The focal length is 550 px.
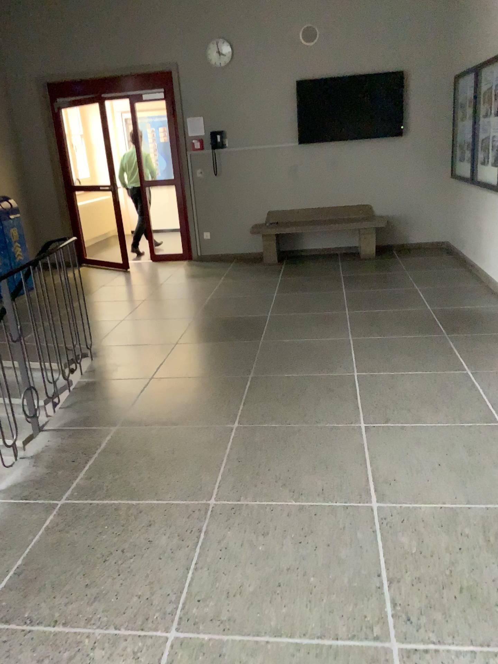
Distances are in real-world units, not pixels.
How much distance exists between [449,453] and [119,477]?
5.12 ft

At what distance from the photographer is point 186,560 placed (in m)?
2.05

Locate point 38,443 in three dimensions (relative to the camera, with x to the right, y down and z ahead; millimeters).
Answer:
(-1136, 646, 2994)

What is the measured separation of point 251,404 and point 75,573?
1.46 metres

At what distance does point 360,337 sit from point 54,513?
2588mm

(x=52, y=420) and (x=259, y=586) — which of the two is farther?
(x=52, y=420)

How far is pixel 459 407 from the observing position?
3.04m

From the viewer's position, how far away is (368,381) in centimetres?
343

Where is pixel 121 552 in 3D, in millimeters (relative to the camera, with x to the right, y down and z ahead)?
(-485, 877, 2121)

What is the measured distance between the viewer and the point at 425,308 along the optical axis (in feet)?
15.6

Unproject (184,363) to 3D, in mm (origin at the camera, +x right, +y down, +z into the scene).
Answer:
(-458, 276, 3961)

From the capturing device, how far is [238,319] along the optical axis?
481cm

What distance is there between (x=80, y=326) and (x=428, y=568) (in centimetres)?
274

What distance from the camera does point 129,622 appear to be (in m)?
1.80

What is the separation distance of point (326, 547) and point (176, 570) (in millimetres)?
561

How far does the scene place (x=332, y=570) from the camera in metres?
1.94

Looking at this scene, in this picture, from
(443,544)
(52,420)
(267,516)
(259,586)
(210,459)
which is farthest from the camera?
(52,420)

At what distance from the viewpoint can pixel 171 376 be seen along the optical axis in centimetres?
376

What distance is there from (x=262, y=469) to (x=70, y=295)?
2027 millimetres

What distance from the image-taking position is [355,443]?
2740 millimetres

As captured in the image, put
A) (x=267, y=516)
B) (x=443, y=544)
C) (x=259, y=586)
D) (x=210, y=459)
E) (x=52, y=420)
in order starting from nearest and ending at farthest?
(x=259, y=586) → (x=443, y=544) → (x=267, y=516) → (x=210, y=459) → (x=52, y=420)

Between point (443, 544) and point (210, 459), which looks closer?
point (443, 544)

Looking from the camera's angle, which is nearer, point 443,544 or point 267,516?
point 443,544
